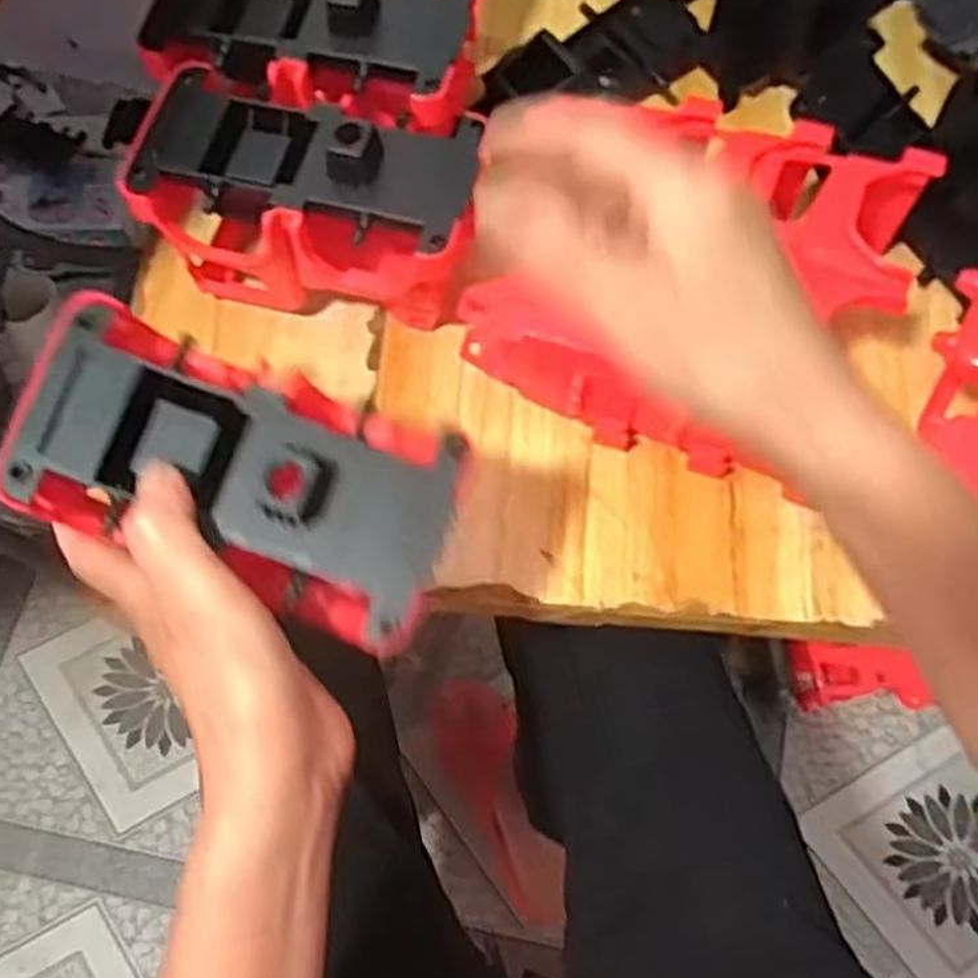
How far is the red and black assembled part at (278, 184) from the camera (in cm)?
43.8
